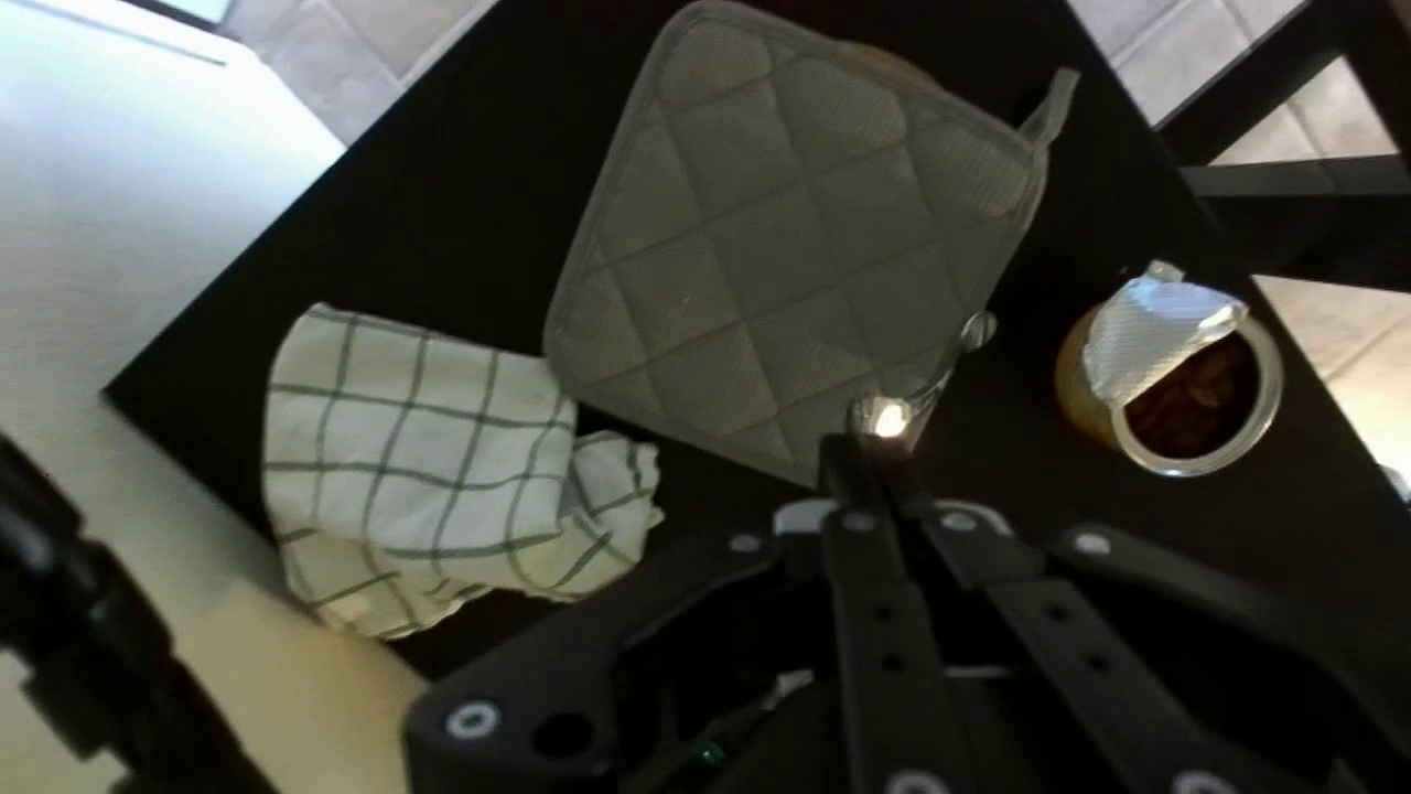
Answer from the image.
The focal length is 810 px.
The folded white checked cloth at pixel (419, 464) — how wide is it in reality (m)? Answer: About 0.196 metres
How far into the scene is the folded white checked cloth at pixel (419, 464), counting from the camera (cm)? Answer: About 39.3 centimetres
